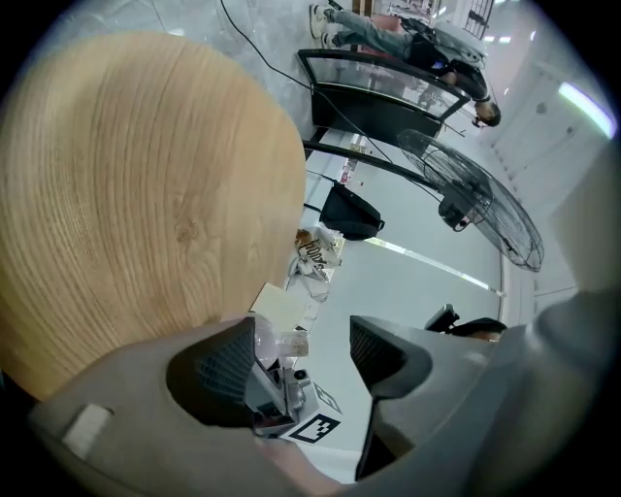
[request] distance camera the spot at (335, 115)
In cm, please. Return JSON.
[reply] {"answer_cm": 105.3}
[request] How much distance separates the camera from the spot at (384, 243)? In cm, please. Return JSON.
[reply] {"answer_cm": 116.8}
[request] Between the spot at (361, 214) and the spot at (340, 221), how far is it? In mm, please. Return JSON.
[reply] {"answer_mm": 206}
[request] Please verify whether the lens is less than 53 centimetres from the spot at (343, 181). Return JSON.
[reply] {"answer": false}
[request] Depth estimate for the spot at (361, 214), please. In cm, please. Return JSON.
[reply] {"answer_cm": 108.3}
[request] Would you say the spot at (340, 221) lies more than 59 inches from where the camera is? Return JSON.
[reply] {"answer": false}
